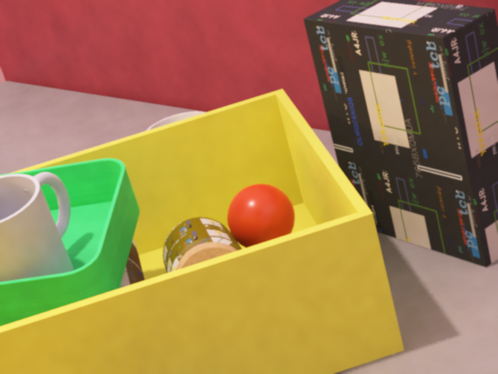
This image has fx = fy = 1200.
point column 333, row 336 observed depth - 89.6 centimetres
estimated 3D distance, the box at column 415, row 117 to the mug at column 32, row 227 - 32.0 centimetres
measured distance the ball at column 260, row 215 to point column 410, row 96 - 15.5 centimetres
